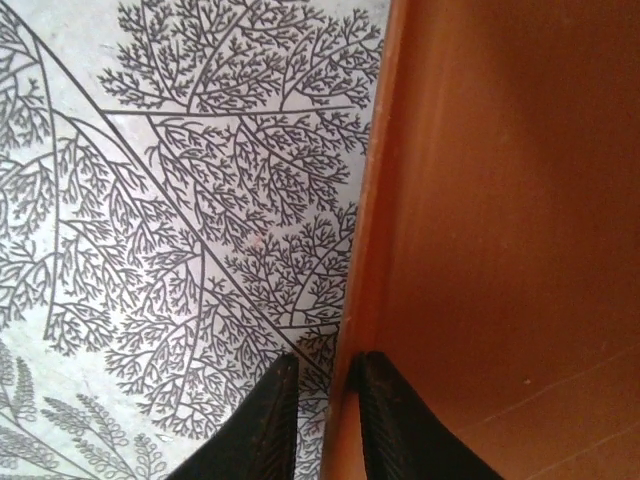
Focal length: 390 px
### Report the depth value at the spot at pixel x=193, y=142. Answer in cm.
8.2

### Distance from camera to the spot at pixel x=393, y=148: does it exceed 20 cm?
Nope

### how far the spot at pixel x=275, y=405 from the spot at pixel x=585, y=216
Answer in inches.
3.4

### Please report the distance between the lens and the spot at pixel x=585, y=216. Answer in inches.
3.7

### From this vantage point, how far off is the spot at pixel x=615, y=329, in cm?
10.4

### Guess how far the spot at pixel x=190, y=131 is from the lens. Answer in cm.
8.2

